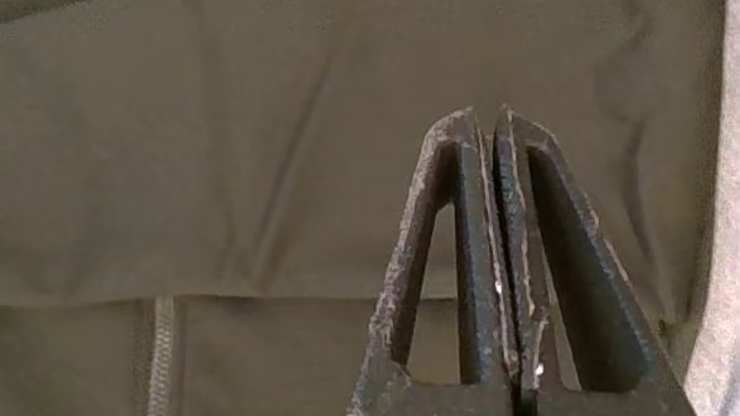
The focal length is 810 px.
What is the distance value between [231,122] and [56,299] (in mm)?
135

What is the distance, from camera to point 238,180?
1.395 ft

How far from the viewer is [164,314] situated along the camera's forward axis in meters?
0.452

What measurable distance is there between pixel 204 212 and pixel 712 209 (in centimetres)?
26.2

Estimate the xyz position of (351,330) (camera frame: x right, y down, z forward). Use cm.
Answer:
(-0.9, 6.4, 43.1)

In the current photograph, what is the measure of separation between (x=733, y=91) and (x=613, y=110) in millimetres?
73

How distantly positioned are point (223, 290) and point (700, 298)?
244 mm

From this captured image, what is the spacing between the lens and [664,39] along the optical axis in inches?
15.05

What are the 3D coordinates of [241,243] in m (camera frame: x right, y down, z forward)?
(-0.066, 0.018, 0.428)

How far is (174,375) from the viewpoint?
454 mm

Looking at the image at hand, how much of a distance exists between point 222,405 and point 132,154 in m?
0.143

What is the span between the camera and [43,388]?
46.2 centimetres

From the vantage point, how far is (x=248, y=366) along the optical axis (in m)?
0.447

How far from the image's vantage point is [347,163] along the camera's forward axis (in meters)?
0.412

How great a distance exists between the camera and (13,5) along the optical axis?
0.449m

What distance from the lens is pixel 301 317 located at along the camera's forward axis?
43.6 cm

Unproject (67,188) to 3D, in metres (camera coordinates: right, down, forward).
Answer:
(-0.161, -0.011, 0.443)

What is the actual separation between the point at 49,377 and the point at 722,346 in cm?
36.5
